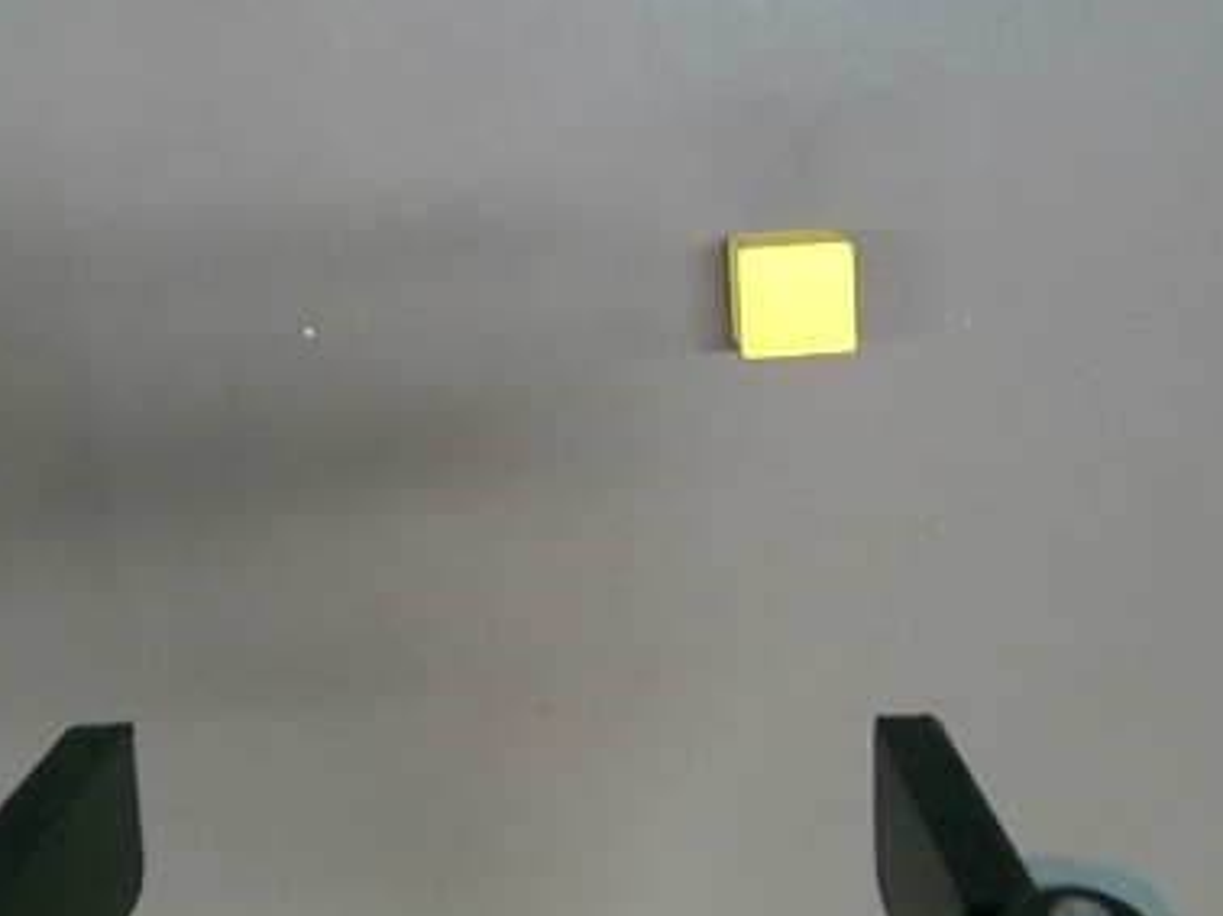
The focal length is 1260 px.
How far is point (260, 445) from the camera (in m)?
0.608
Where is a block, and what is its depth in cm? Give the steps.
Location: (794, 299)
Endpoints: (729, 298), (858, 290)
Apparent size = sqrt((858 - 729)**2 + (298 - 290)**2) = 129 px
Physical size ~ 5.6 cm
Depth = focal length * physical size / apparent size = 1260 * 5.6 / 129 = 54.7 cm
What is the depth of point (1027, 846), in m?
0.639
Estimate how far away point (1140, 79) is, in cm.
56.8
